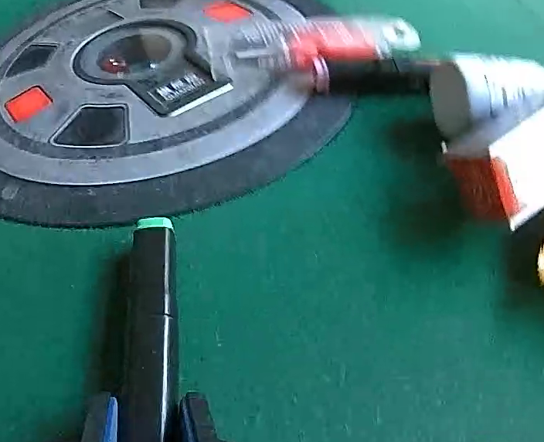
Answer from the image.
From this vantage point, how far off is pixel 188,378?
5.1 in

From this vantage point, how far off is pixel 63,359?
5.1 in

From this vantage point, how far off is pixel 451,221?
6.6 in

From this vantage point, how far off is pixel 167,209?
6.5 in

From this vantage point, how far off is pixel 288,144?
7.4 in

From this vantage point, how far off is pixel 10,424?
4.6 in

